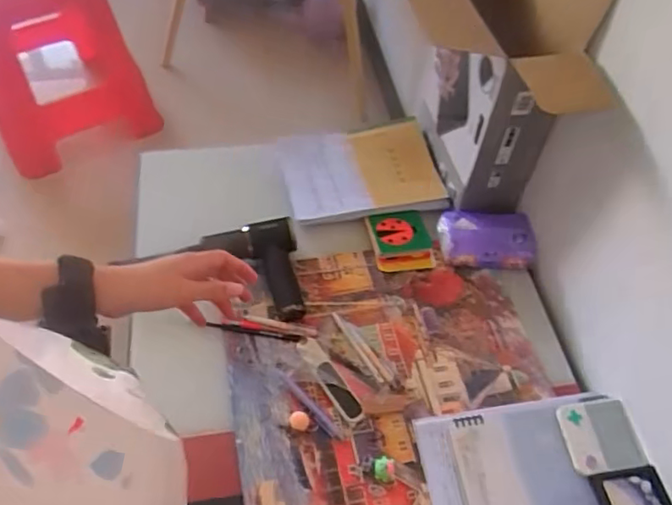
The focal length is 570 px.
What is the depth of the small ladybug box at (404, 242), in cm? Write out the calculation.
Edges: (370, 241), (432, 241)
Real size across the line of sight ~ 11.2 cm
Apparent size = 432 - 370 = 62 px
Depth = focal length * real size / apparent size = 570 * 11.2 / 62 = 103.0 cm
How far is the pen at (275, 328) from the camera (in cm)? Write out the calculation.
Edges: (227, 320), (317, 334)
Real size across the line of sight ~ 14.5 cm
Apparent size = sqrt((317 - 227)**2 + (334 - 320)**2) = 91 px
Depth = focal length * real size / apparent size = 570 * 14.5 / 91 = 90.8 cm
